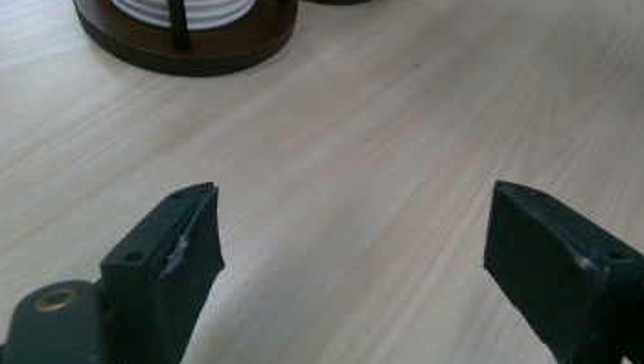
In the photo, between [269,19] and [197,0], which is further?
[269,19]

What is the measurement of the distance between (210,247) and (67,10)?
6.52 inches

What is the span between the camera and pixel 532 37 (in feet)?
0.88

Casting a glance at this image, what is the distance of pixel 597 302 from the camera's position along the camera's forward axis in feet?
0.21

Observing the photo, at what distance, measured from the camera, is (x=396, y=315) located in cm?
13.9

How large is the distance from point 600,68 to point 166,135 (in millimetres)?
275

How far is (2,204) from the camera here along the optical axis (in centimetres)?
12.9

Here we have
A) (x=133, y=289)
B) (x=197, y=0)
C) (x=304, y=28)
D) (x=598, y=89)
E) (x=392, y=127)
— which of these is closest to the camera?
(x=133, y=289)

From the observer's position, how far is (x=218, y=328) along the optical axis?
0.12m

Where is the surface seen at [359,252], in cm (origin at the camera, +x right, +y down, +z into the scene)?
(1.4, 2.6, 14.9)

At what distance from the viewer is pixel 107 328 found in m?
0.06

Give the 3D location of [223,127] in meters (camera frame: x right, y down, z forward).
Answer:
(-0.042, -0.023, 0.168)

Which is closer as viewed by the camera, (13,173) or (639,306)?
(639,306)

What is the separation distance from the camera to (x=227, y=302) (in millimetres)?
129

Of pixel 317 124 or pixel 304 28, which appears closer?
pixel 317 124

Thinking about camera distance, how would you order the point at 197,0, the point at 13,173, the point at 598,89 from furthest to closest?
the point at 598,89
the point at 197,0
the point at 13,173

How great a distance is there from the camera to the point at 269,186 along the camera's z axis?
0.514ft

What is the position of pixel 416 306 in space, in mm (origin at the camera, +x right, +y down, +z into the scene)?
(34, 44, 143)

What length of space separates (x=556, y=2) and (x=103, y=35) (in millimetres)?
316

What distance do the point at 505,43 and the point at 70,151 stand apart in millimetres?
250

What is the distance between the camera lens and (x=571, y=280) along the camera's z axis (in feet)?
0.23

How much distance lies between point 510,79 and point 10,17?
0.845ft

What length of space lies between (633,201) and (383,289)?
0.486 ft
